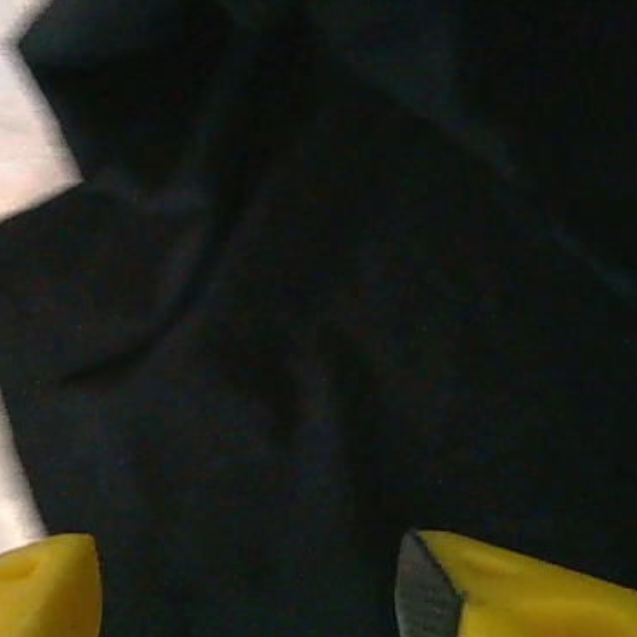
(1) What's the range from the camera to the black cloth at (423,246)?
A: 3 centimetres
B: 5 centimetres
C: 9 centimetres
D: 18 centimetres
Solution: D
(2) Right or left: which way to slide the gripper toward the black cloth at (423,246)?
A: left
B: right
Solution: B
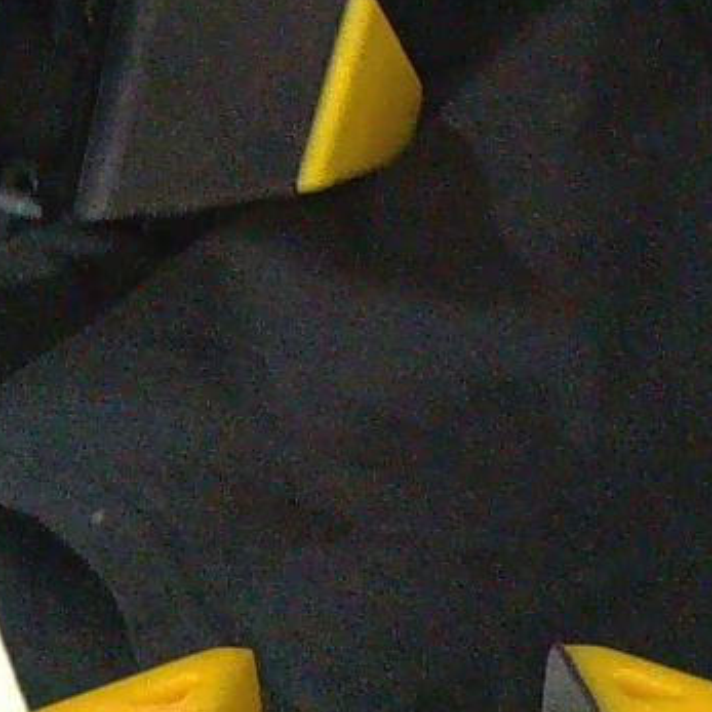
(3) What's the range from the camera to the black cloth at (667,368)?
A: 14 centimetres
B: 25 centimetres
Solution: A
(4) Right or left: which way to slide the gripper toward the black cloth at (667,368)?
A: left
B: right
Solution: B
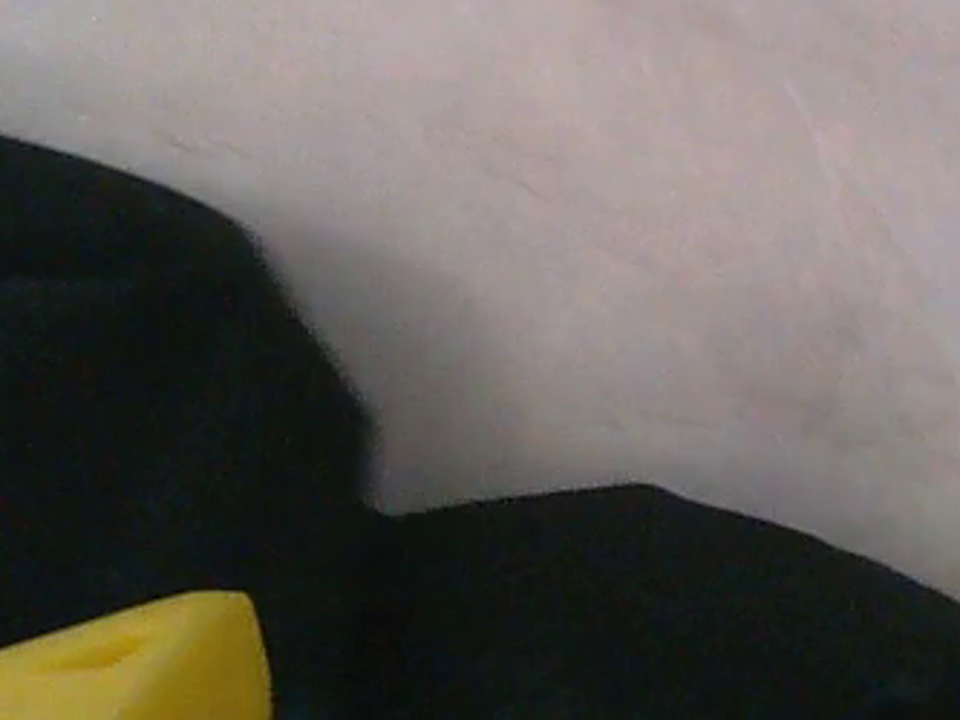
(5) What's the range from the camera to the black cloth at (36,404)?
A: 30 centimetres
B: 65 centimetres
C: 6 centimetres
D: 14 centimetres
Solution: D
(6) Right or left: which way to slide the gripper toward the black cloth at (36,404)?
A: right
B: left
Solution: B
